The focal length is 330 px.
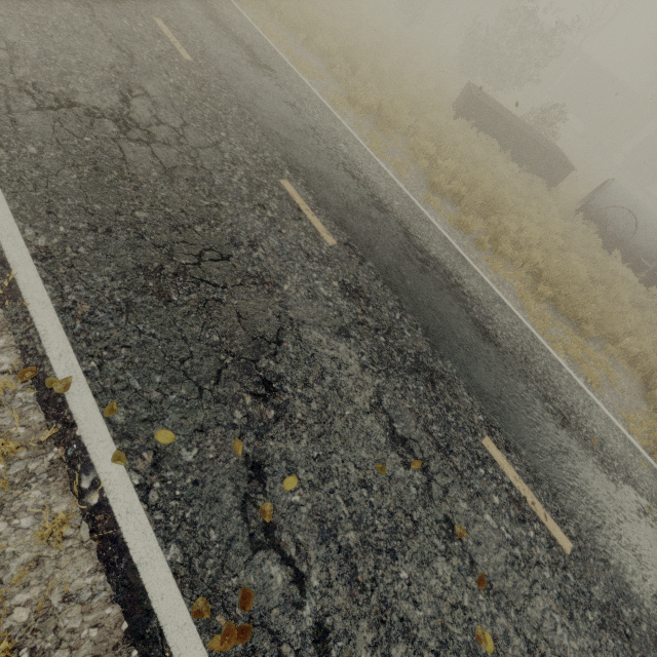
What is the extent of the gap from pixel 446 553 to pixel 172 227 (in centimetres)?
464

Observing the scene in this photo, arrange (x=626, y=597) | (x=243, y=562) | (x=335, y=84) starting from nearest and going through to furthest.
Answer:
(x=243, y=562) < (x=626, y=597) < (x=335, y=84)

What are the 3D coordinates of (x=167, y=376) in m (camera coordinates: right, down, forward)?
(-1.48, 0.44, 3.04)

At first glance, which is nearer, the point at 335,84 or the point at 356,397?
the point at 356,397

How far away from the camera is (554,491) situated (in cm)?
431

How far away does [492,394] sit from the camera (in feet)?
15.9

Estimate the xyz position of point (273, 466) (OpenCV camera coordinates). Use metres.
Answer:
(-0.50, 1.25, 2.98)

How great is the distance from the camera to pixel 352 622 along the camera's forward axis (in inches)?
102

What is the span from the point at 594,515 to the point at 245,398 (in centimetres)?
488

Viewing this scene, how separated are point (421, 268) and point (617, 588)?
196 inches

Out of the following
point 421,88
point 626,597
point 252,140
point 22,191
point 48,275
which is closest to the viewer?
point 48,275

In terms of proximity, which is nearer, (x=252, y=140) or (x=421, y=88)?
(x=252, y=140)

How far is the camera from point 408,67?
16.1 m

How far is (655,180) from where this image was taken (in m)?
32.1

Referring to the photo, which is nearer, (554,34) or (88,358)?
(88,358)

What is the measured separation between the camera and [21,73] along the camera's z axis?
4336 mm

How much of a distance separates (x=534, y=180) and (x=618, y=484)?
1477 centimetres

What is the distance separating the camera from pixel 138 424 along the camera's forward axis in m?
2.74

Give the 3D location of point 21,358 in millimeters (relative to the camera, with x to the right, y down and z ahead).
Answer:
(-2565, 253, 2740)

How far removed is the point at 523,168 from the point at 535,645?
57.5ft

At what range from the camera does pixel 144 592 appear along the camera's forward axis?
7.34ft

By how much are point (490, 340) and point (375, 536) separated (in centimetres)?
397

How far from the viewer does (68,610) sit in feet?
6.96
